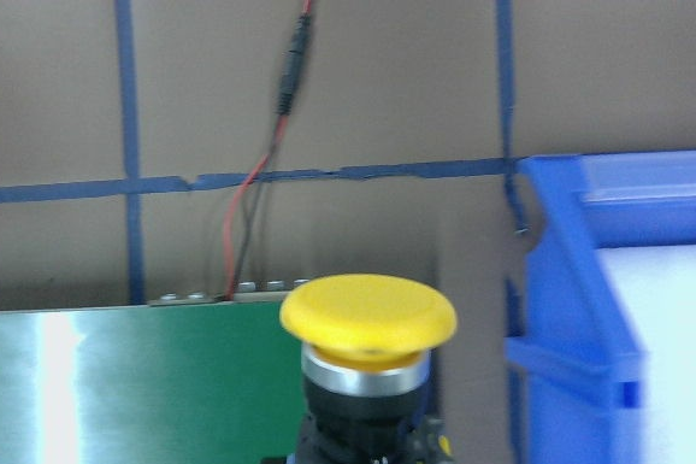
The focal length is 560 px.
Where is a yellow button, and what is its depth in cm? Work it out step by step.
Location: (363, 318)
Endpoints: (280, 317), (455, 322)
Apparent size = sqrt((455 - 280)^2 + (322 - 317)^2) = 175 px
True size: about 4.1 cm
Depth = focal length * true size / apparent size = 560 * 4.1 / 175 = 13.1 cm
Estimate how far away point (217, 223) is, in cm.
35.6
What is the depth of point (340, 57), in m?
0.35
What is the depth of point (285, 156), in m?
0.35
